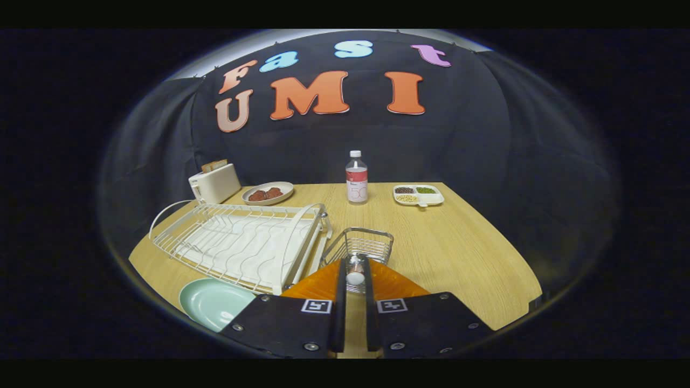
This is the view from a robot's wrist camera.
Q1. Is the surface at column 278, row 112 farther from the camera than the light wooden table seen at column 442, row 242, or is it the other way around?
A: the light wooden table seen at column 442, row 242
B: the surface at column 278, row 112
A1. B

Q2. What depth would a depth sensor at the camera report for the surface at column 444, row 272?
A: 26 centimetres
B: 12 centimetres
A2. A

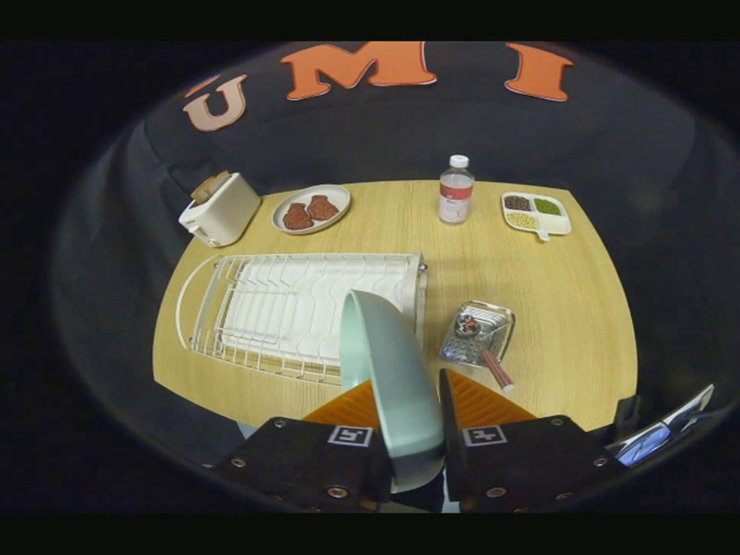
Q3. Is the light wooden table seen at column 391, row 232 farther from the camera than the little metal basket seen at column 477, row 332, or is it the other way around?
A: the little metal basket
B: the light wooden table
A3. B

Q4. What depth would a depth sensor at the camera report for the small plastic bottle seen at column 457, row 190?
A: 26 centimetres
B: 39 centimetres
A4. B

